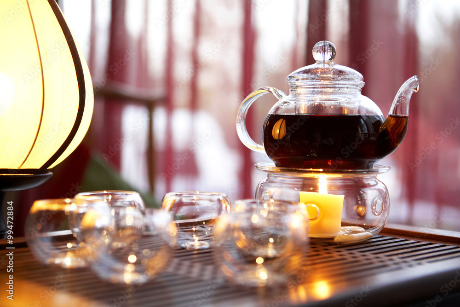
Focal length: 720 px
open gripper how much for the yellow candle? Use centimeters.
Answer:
4.4 centimeters
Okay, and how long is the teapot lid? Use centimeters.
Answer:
6.8 centimeters
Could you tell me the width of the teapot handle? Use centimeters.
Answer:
4.8 centimeters
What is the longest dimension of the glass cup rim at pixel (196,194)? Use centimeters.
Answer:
5.6 centimeters
